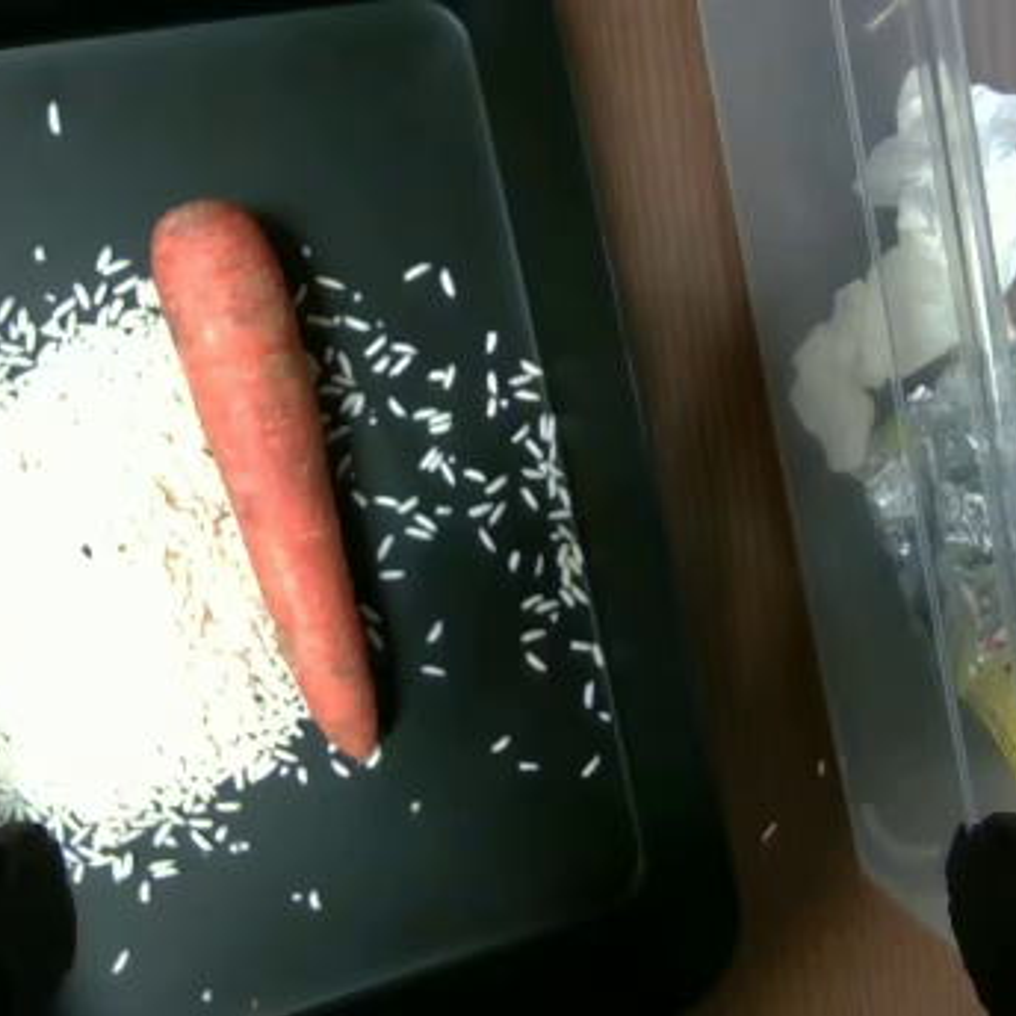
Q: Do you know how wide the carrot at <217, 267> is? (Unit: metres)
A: Around 0.023 m.
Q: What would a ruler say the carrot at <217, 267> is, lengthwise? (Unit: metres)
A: Around 0.135 m.
